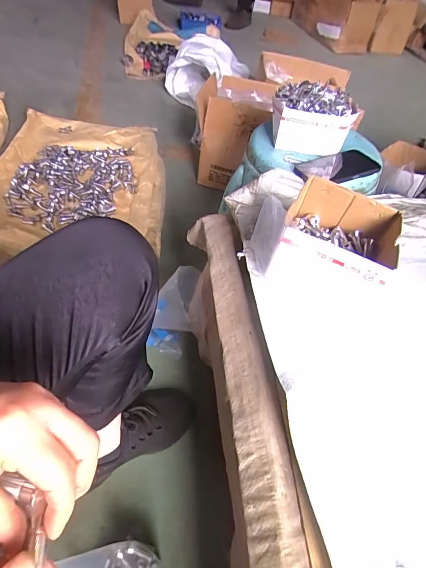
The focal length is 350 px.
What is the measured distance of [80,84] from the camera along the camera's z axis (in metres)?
1.54

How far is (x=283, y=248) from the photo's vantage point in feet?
1.36

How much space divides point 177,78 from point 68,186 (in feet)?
2.85

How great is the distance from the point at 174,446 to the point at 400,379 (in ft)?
1.35

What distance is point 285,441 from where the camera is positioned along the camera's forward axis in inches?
14.08

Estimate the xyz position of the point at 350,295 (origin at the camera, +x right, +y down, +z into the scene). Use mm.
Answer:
(154, 13, 396)

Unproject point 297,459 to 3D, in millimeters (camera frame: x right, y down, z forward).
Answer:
(79, 164, 332)

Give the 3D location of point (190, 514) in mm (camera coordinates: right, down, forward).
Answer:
(-37, 373, 575)

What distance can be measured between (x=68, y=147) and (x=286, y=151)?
0.86 metres

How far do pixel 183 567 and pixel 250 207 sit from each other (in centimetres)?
56.5

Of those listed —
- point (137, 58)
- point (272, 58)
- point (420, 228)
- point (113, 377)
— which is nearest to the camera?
point (113, 377)

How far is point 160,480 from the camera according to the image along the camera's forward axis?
0.60 metres

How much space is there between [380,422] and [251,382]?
13.5cm

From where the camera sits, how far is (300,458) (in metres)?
0.33

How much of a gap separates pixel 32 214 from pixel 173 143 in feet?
2.02

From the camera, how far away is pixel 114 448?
52.7 centimetres

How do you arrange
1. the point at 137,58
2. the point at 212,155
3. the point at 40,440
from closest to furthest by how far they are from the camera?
the point at 40,440, the point at 212,155, the point at 137,58

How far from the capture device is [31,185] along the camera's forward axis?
3.542ft

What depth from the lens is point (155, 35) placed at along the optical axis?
2.21 metres

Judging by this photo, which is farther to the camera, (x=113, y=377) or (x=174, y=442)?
(x=174, y=442)

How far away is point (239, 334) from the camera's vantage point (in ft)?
1.45

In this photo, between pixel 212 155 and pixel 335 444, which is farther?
pixel 212 155
